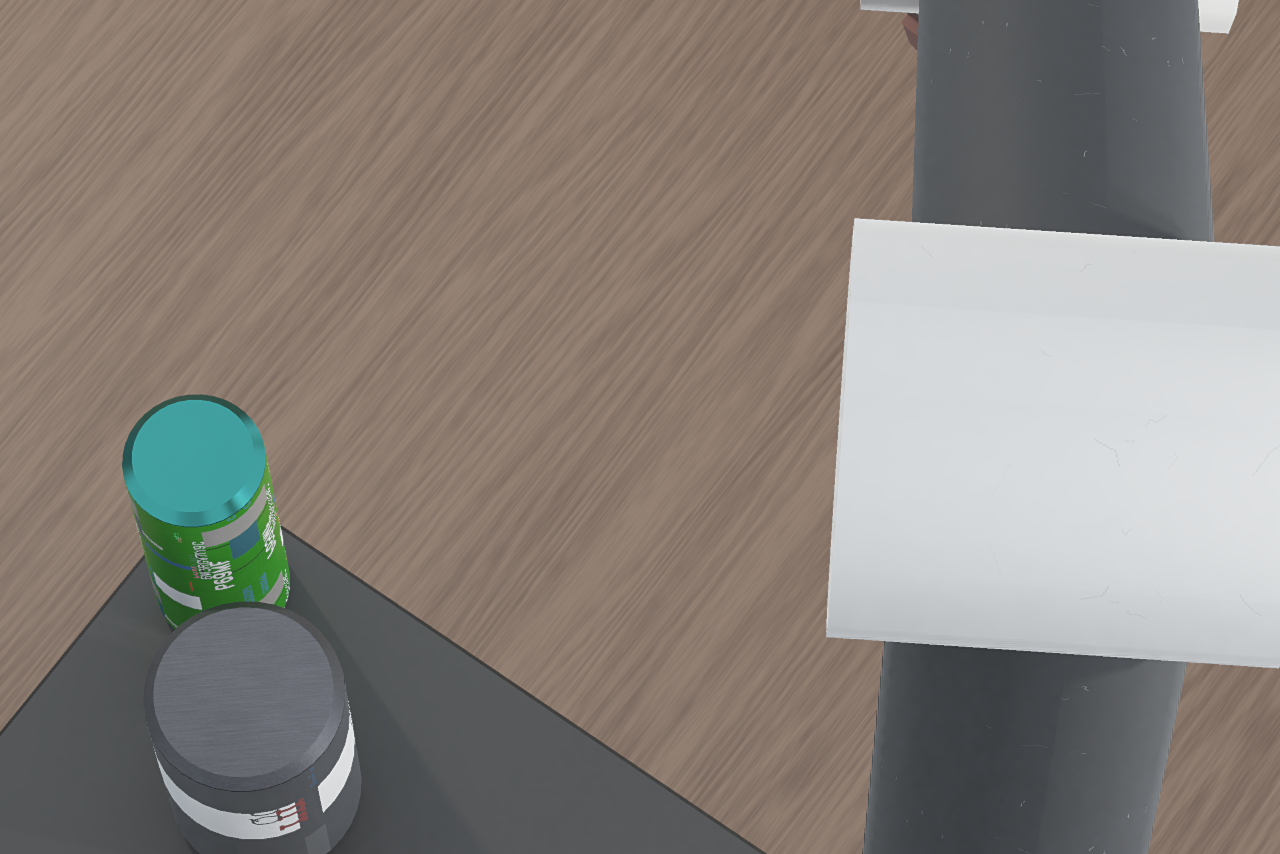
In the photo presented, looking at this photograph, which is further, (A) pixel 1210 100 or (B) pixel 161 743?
(A) pixel 1210 100

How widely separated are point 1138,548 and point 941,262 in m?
0.089

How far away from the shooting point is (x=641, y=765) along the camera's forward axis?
8.347 feet

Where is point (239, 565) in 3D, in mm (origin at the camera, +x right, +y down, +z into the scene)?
(-151, 52, 1782)

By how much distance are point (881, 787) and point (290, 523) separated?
1.262 meters

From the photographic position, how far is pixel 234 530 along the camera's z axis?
175.1 cm

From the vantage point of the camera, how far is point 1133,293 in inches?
47.28

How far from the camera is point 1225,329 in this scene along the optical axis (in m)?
1.192

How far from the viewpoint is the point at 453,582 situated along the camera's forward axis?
258.6 cm

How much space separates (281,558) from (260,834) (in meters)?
0.116

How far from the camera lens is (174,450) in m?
1.744

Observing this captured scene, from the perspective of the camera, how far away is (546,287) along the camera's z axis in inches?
104.55

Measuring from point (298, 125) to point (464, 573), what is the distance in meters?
0.291

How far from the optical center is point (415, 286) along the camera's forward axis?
2.656 metres

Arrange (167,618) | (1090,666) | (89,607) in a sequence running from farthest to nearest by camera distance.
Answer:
(89,607) → (167,618) → (1090,666)

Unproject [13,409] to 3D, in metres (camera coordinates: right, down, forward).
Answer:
(-0.348, -0.010, 2.628)

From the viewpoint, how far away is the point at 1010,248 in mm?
1215

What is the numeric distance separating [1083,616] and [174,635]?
60.7 centimetres

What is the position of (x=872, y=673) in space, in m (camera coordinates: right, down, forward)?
(0.126, 0.133, 2.564)

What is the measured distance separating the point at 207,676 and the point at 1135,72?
21.22 inches

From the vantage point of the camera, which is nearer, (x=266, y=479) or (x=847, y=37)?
(x=266, y=479)

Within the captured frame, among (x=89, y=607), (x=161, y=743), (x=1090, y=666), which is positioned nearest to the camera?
(x=1090, y=666)

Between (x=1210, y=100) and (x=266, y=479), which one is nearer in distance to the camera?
(x=266, y=479)
